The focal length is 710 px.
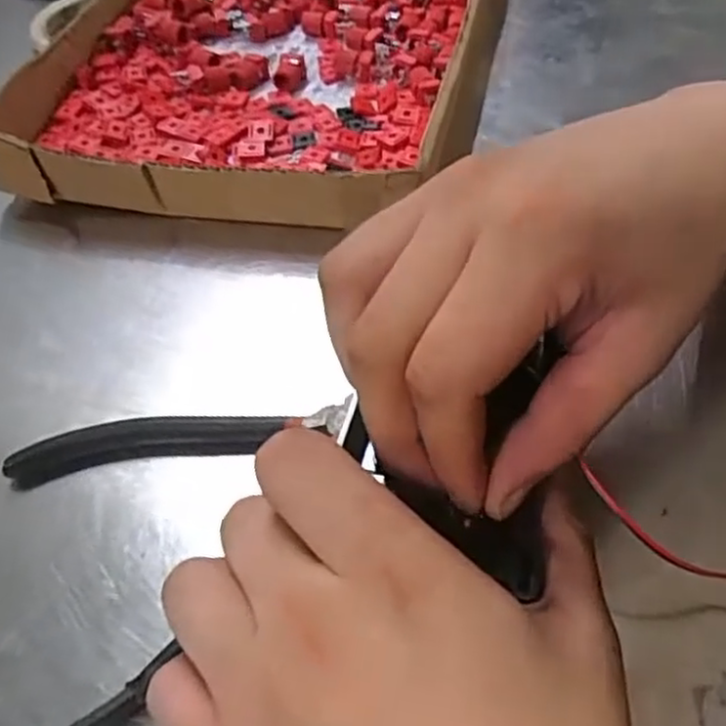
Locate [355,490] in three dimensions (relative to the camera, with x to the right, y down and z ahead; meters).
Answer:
(-0.002, 0.033, 0.188)

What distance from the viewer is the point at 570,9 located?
0.472m

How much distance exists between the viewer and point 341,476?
0.189 meters

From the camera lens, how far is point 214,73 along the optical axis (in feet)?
1.393

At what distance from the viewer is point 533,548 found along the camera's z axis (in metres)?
0.204

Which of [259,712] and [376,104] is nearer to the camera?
[259,712]

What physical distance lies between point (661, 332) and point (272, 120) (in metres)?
0.278

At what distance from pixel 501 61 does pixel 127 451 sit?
0.317m

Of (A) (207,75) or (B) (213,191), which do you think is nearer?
(B) (213,191)

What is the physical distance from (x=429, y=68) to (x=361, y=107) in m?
0.046

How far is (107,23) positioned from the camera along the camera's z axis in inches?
17.52

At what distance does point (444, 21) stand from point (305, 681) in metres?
0.401

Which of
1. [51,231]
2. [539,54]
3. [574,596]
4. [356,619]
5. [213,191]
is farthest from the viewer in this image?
[539,54]

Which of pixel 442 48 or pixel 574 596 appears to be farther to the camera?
pixel 442 48

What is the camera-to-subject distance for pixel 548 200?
166 millimetres

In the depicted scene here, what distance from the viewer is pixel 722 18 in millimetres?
451

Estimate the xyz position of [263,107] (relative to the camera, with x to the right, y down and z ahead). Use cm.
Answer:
(-5.7, -14.7, 41.1)

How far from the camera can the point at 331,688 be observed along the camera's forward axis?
16.3 cm

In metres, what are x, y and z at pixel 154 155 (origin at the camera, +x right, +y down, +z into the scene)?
(-0.109, -0.109, 0.381)

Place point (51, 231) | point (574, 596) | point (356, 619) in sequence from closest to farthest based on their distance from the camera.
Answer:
point (356, 619) → point (574, 596) → point (51, 231)

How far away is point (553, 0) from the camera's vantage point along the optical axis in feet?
1.572

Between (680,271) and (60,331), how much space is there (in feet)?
3.698

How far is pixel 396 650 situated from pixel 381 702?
0.036 feet
